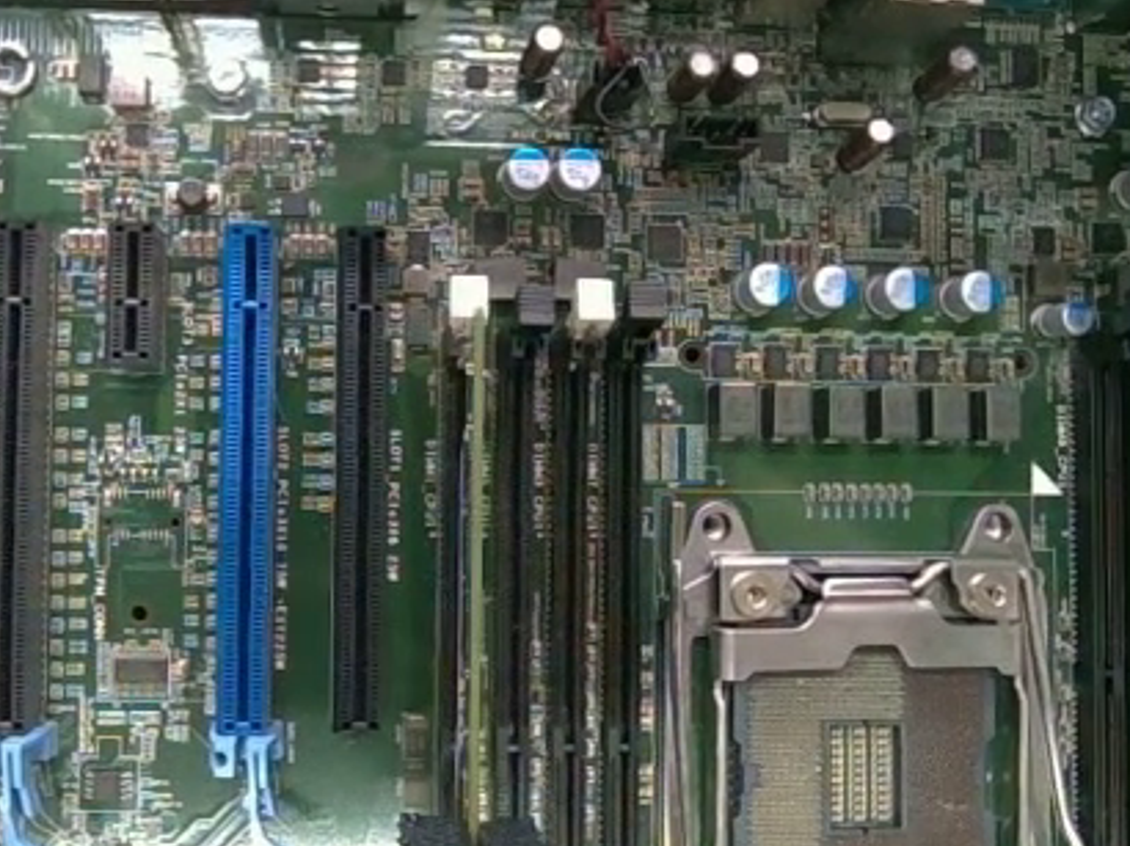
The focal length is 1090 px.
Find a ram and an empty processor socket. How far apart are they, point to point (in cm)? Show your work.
Ram: at (472, 574), depth ~ 20.1 cm
Empty processor socket: at (875, 742), depth ~ 20.5 cm
Gap across the image ~ 8.3 cm
Depth gap = 20.5 - 20.1 = 0.4 cm
Total distance = sqrt(gap across the image**2 + depth gap**2) = sqrt(8.3**2 + 0.4**2) = 8.3 cm
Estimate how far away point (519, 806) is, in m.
0.20
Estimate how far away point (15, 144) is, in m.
0.20
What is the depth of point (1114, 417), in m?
0.21
